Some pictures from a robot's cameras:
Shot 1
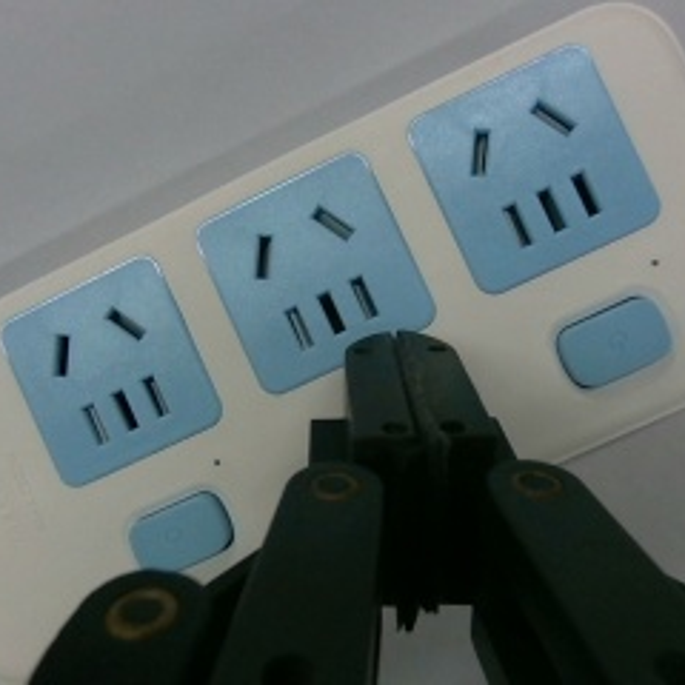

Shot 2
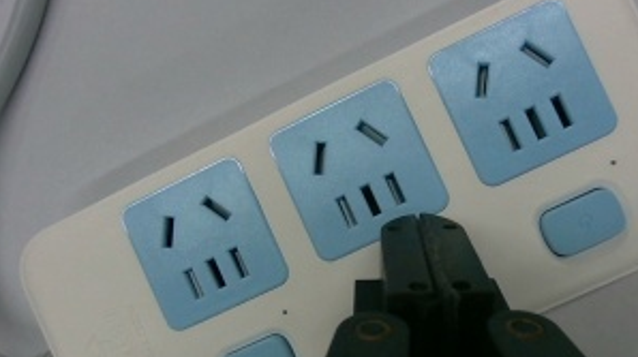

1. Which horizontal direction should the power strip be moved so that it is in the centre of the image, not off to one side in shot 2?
left
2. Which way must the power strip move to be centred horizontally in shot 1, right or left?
left
